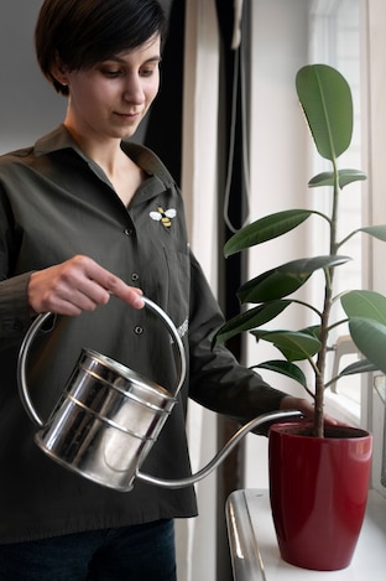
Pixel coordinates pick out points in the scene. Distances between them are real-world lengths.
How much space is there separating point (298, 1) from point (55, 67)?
144 centimetres

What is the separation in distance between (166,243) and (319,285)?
1.15 meters

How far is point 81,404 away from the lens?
0.74m

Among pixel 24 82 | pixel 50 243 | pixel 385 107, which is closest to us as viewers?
pixel 50 243

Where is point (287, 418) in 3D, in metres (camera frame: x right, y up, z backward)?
(0.13, -0.17, -1.01)

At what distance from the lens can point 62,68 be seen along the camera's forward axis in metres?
1.06

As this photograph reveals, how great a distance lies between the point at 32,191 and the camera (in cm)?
103

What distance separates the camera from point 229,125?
2.86 metres

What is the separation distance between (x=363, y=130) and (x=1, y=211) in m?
0.69

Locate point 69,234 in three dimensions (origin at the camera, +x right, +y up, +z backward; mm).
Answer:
(-169, 76, -1017)

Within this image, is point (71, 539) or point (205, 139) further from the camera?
point (205, 139)

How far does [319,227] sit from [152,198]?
1.15 metres

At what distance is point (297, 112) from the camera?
2.22m

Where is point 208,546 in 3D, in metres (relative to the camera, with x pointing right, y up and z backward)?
(0.05, -0.84, -2.47)

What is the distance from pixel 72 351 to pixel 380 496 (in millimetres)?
587

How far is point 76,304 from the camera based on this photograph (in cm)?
75

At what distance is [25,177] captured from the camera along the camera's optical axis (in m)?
1.03

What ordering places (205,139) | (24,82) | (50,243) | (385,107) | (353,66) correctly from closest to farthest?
1. (50,243)
2. (385,107)
3. (353,66)
4. (205,139)
5. (24,82)

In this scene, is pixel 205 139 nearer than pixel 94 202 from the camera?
No

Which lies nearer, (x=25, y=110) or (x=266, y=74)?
(x=266, y=74)

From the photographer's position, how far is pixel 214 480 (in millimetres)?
2503

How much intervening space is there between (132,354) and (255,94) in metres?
1.42

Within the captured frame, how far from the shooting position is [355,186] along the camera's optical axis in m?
1.84
